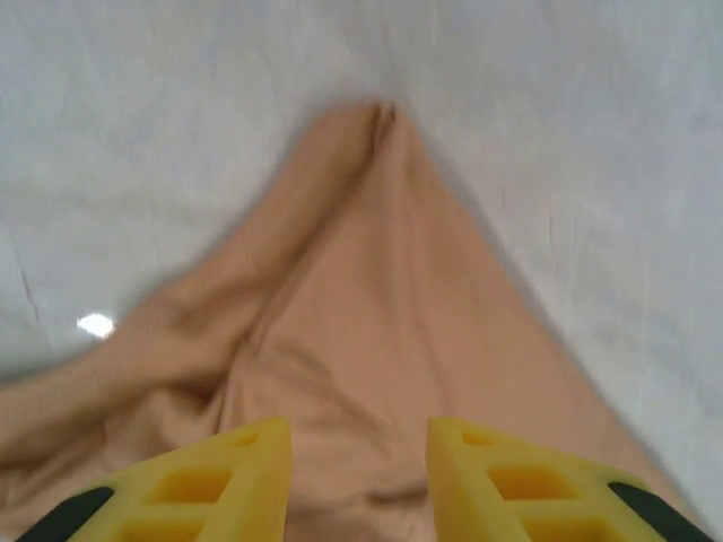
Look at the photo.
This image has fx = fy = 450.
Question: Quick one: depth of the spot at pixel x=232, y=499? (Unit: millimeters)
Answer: Depth: 61 mm.

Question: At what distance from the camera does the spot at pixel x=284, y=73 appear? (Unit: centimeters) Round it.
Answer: The spot at pixel x=284, y=73 sits about 15 cm away.

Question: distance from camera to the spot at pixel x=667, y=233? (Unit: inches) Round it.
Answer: The depth is 7 in.

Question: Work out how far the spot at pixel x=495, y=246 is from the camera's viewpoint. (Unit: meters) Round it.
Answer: Maybe 0.18 m.

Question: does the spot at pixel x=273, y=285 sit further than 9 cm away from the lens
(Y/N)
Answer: Y

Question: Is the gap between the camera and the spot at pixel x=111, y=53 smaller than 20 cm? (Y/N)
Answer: Y

